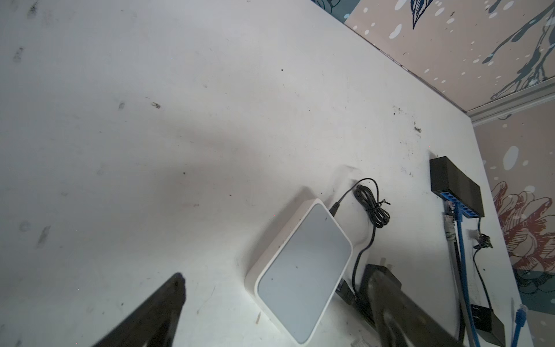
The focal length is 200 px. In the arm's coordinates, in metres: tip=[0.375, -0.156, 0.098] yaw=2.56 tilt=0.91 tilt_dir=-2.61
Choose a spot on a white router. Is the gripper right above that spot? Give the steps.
White router: pixel (291, 281)
Where the gripper would land: (224, 264)
Gap right in the picture: about 0.053 m
Gap up in the picture: about -0.014 m
Picture right, in the arm's axes = (cos(yaw), sin(yaw)) = (cos(2.56), sin(2.56)) = (-0.836, 0.549)
Picture up, in the arm's axes = (-sin(yaw), cos(yaw)) = (-0.549, -0.836)
Move = gap right * picture right + gap up * picture up = 0.053 * (-0.836, 0.549) + (-0.014) * (-0.549, -0.836) = (-0.037, 0.041) m
Goal = tip + move = (0.375, -0.156) + (-0.037, 0.041) = (0.338, -0.115) m
Distance to move = sqrt((-0.037)^2 + 0.041^2) = 0.055 m
Lined up (within 0.02 m)? 0.055 >= 0.02, so no
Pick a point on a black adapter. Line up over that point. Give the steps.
Black adapter: pixel (490, 328)
Where the gripper would land: (224, 264)
Gap right in the picture: about 0.421 m
Gap up in the picture: about -0.111 m
Picture right, in the arm's axes = (cos(yaw), sin(yaw)) = (cos(2.56), sin(2.56)) = (-0.836, 0.549)
Picture up, in the arm's axes = (-sin(yaw), cos(yaw)) = (-0.549, -0.836)
Move = gap right * picture right + gap up * picture up = 0.421 * (-0.836, 0.549) + (-0.111) * (-0.549, -0.836) = (-0.291, 0.324) m
Goal = tip + move = (0.375, -0.156) + (-0.291, 0.324) = (0.084, 0.168) m
Distance to move = sqrt((-0.291)^2 + 0.324^2) = 0.435 m
Lined up before moving (within 0.02 m)? 0.435 >= 0.02, so no
